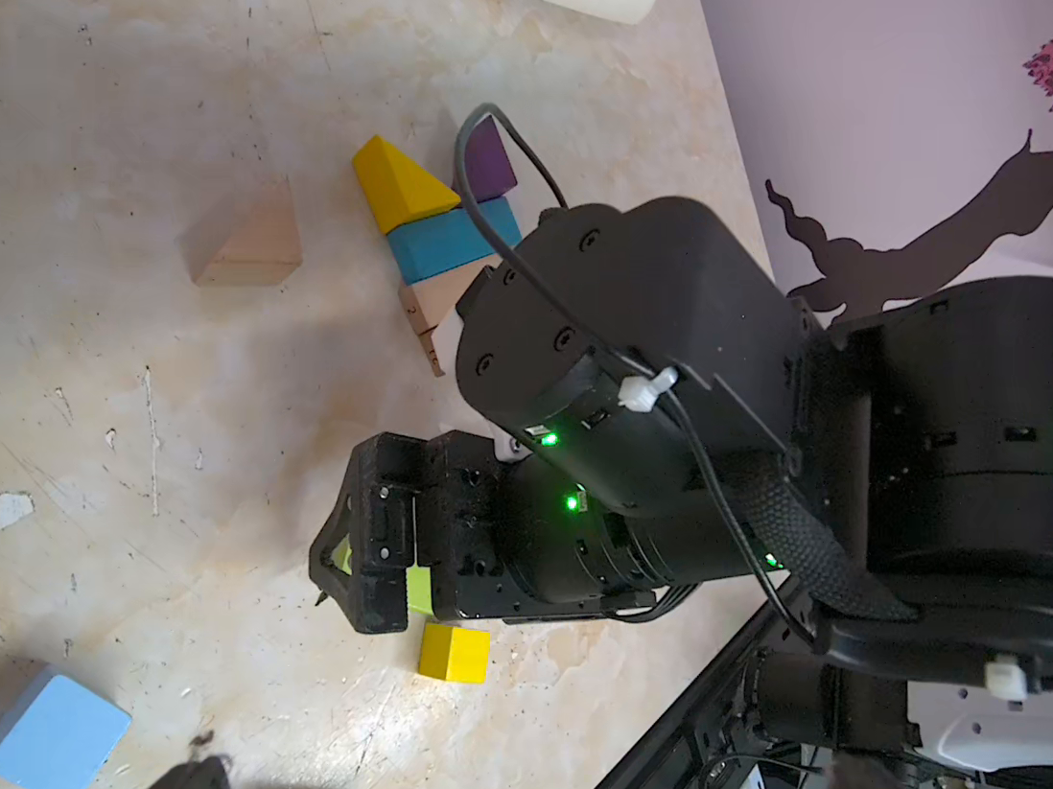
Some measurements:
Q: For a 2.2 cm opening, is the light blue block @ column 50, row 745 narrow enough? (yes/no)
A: no
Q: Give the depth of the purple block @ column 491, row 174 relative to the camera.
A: 0.389 m
